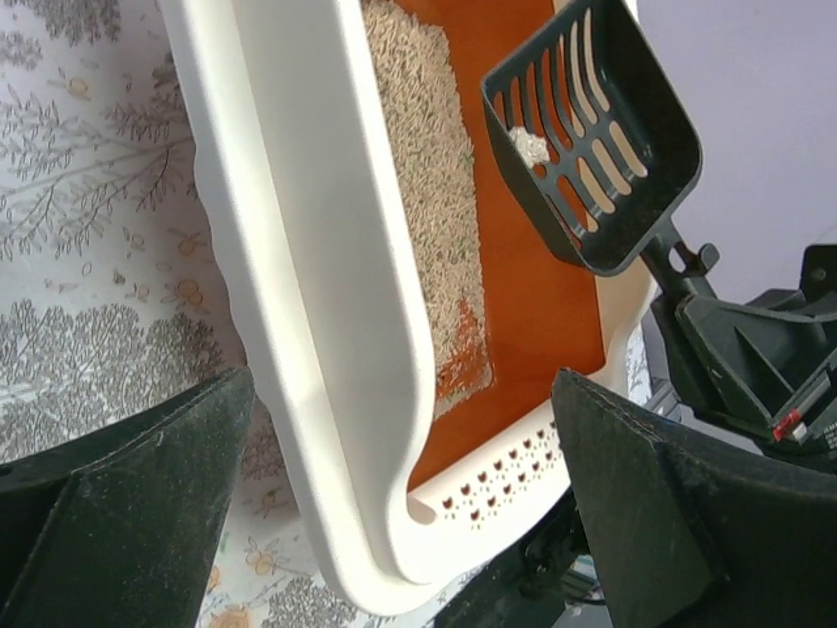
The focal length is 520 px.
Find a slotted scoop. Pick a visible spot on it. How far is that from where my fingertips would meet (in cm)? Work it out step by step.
Where the fingertips would meet: at (403, 381), depth ~ 14.9 cm
Slotted scoop: at (585, 85), depth ~ 25.1 cm
Ahead = object depth - fingertip depth = 25.1 - 14.9 = 10.2 cm
Right of the fingertips ~ 8.8 cm
Down from the fingertips ~ -13.3 cm
Straight-line distance = sqrt(ahead**2 + right**2 + down**2) = sqrt(10.2**2 + 8.8**2 + (-13.3)**2) = 18.9 cm
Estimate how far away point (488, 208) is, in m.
0.434
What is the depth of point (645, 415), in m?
0.104
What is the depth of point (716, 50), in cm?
56.4
